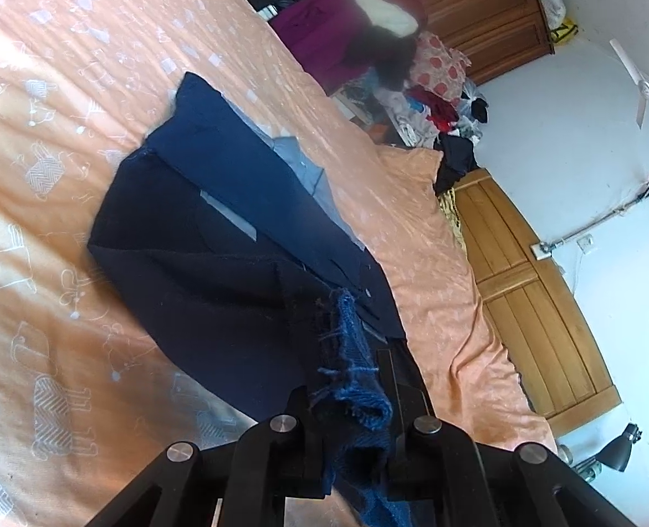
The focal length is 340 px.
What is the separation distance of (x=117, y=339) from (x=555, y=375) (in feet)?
4.887

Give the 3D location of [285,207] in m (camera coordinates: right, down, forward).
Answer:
(-0.055, -0.077, 0.462)

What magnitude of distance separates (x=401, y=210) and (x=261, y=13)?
4.136ft

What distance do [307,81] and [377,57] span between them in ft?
2.292

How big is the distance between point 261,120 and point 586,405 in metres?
1.489

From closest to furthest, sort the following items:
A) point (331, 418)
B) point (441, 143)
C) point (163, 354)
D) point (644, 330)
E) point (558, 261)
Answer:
point (331, 418) < point (163, 354) < point (644, 330) < point (558, 261) < point (441, 143)

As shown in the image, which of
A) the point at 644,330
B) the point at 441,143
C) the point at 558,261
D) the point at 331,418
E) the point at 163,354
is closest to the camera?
the point at 331,418

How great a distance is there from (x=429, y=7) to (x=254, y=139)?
2.232 meters

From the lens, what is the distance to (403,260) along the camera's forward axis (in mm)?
934

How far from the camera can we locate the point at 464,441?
69 mm

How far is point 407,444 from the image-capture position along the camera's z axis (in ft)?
0.251

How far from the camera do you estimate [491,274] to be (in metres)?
1.503

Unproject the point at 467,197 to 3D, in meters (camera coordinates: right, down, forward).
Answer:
(0.822, -0.390, 1.822)

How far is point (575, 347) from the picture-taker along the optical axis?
3.714 feet

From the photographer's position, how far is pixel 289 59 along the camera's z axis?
1066 mm

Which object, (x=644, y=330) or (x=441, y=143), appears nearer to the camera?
(x=644, y=330)

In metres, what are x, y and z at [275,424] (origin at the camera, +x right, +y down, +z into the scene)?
(-0.014, 0.042, 0.081)

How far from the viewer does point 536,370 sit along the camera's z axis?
46.00 inches

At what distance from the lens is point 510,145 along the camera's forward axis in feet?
6.125

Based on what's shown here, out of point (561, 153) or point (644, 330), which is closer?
point (644, 330)

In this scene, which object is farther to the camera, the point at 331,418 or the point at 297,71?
the point at 297,71

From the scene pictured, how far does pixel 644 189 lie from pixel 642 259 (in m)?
0.441

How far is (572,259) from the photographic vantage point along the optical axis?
1.341m
